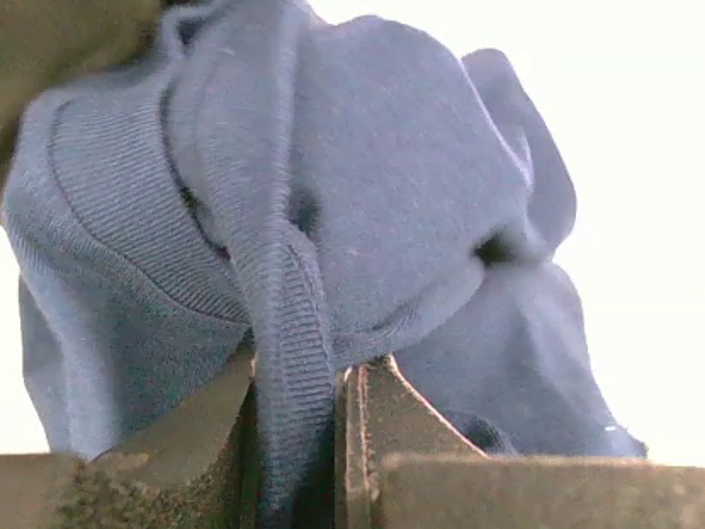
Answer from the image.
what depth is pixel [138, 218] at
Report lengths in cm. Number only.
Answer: 12.2
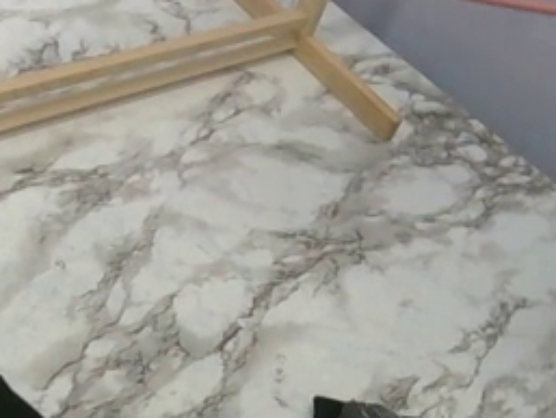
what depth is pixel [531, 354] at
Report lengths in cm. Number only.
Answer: 66.7
